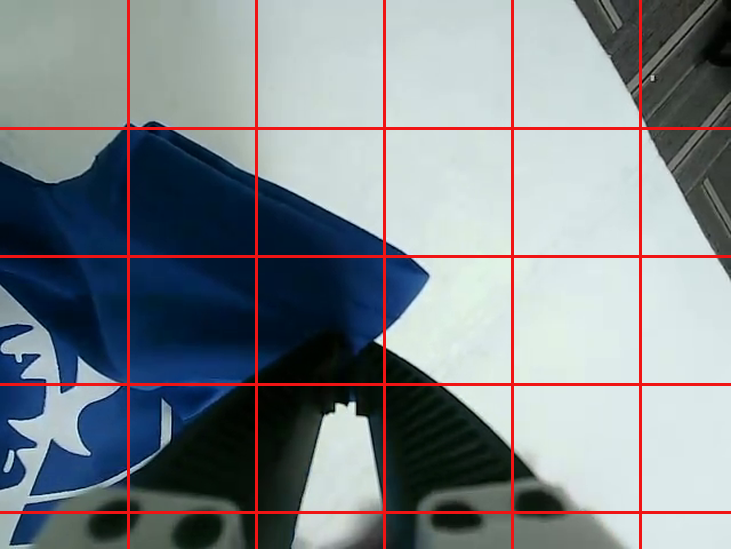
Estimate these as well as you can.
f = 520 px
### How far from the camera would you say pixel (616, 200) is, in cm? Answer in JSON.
{"value_cm": 34.0}

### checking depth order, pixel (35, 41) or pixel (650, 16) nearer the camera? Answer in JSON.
{"value": "pixel (35, 41)"}

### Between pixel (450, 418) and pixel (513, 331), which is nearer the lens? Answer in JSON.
{"value": "pixel (450, 418)"}

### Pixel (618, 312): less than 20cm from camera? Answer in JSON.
{"value": false}

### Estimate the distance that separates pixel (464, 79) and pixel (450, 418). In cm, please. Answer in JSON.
{"value_cm": 24.1}

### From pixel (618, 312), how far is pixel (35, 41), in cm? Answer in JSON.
{"value_cm": 36.3}

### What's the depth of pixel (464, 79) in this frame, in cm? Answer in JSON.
{"value_cm": 29.7}

